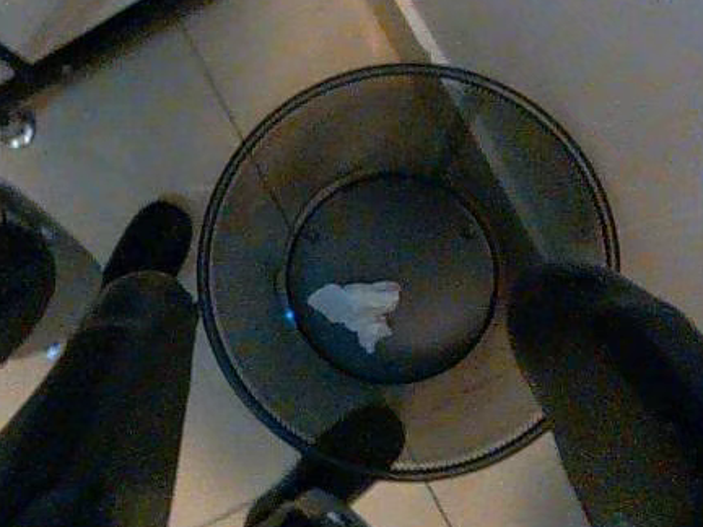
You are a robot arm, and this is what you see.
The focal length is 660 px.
distance camera to the crumpled tissue (m): 0.620
